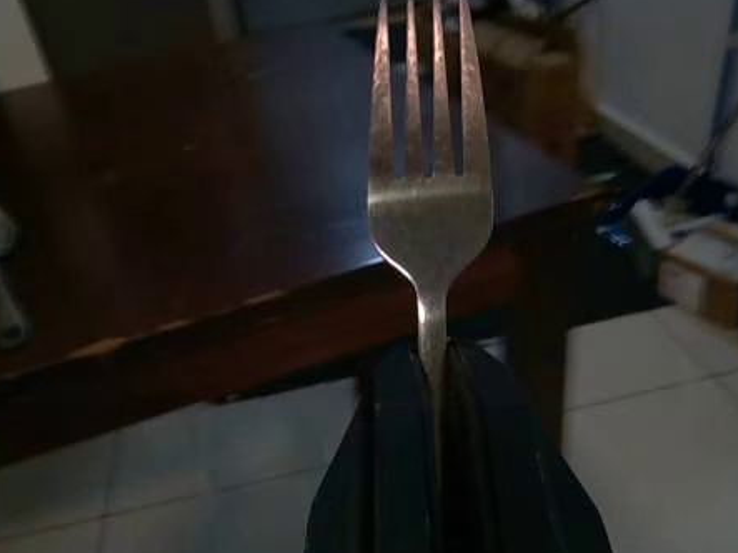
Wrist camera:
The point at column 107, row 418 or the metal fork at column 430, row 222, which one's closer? the metal fork at column 430, row 222
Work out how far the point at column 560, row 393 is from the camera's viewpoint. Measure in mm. about 555 millimetres
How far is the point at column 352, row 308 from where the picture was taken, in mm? about 424 millimetres
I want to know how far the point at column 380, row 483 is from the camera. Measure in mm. about 74 millimetres
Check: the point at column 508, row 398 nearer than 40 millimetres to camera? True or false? false
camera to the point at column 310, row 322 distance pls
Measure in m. about 0.419 metres
